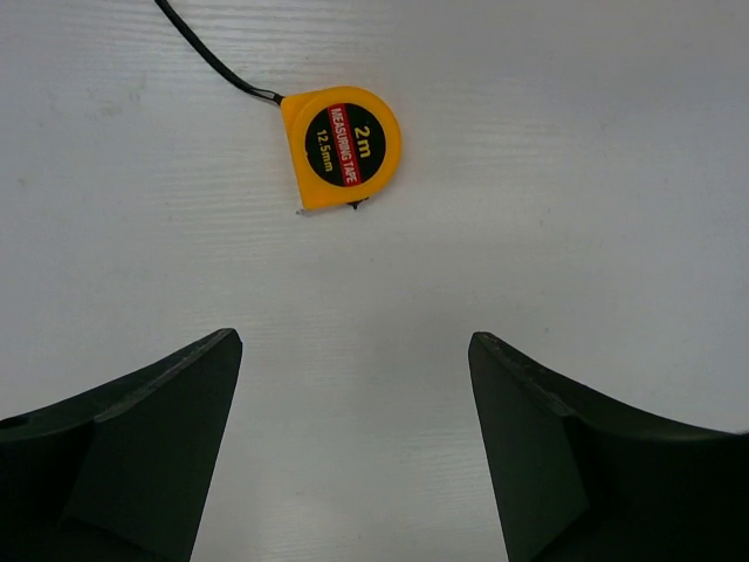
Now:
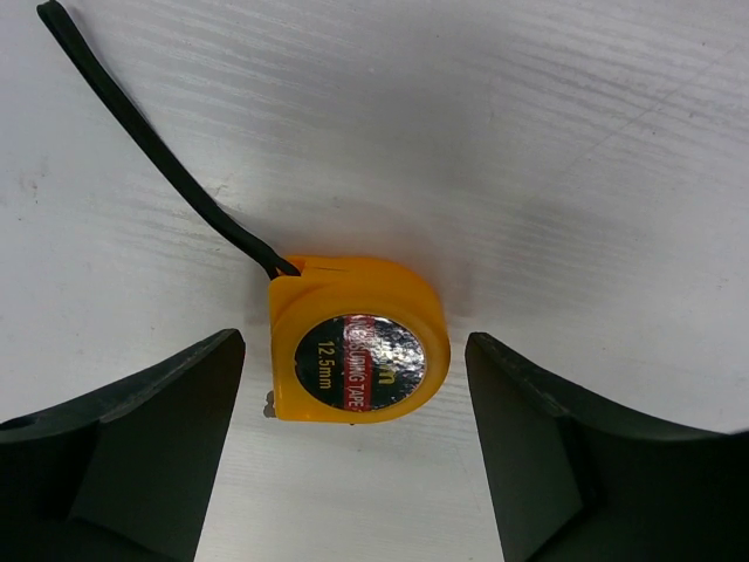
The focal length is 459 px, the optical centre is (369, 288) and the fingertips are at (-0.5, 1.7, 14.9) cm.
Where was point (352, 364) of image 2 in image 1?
[341, 145]
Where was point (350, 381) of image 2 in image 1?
[343, 160]
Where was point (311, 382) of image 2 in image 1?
[319, 167]
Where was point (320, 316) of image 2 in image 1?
[314, 113]
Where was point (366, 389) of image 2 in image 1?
[355, 164]
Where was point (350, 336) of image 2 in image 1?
[334, 122]
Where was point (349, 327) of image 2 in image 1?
[332, 115]
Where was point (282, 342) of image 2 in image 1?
[296, 142]
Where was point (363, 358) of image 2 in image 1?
[346, 139]
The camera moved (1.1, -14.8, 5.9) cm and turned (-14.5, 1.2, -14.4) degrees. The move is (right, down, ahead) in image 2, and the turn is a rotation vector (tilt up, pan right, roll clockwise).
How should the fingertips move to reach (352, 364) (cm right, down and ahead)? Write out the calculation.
Same point in image 1: (341, 145)
Lens distortion: small
Without the rotation = (341, 145) rotated by (14.5, -1.2, 14.4) degrees = (384, 0)
Shift in y = 0 - 364 = -364 px
Pixels from centre = 0 - 288 = -288 px
Depth = (focal length · move down - pixels from centre · move ahead) / shift = (459 · (-14.8) - (-288) · 5.9) / (-364) = (-6793.2 - (-1699.2)) / (-364) = -5094 / (-364) = 14.0 cm
Right of the camera = (x - centre x) · depth / focal length = (352 - 369) · 14.0 / 459 = -0.5 cm
Down from the camera = (y - centre y) · depth / focal length = (364 - 288) · 14.0 / 459 = 2.3 cm
From the fingertips = (right, down, depth) - fingertips = (-0.5, 2.3, 14.0) - (-0.5, 1.7, 14.9) = (0.0, 0.6, -0.9) cm
Between the fingers? yes
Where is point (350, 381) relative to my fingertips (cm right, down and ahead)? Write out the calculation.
Same point in image 1: (343, 160)
Lens distortion: small
Without the rotation = (343, 160) rotated by (14.5, -1.2, 14.4) degrees = (382, 19)
Shift in y = 19 - 381 = -362 px
Pixels from centre = 19 - 288 = -269 px
Depth = (focal length · move down - pixels from centre · move ahead) / shift = (459 · (-14.8) - (-269) · 5.9) / (-362) = (-6793.2 - (-1587.1)) / (-362) = -5206.1 / (-362) = 14.4 cm
Right of the camera = (x - centre x) · depth / focal length = (350 - 369) · 14.4 / 459 = -0.6 cm
Down from the camera = (y - centre y) · depth / focal length = (381 - 288) · 14.4 / 459 = 2.9 cm
From the fingertips = (right, down, depth) - fingertips = (-0.6, 2.9, 14.4) - (-0.5, 1.7, 14.9) = (-0.1, 1.2, -0.5) cm
Between the fingers? yes
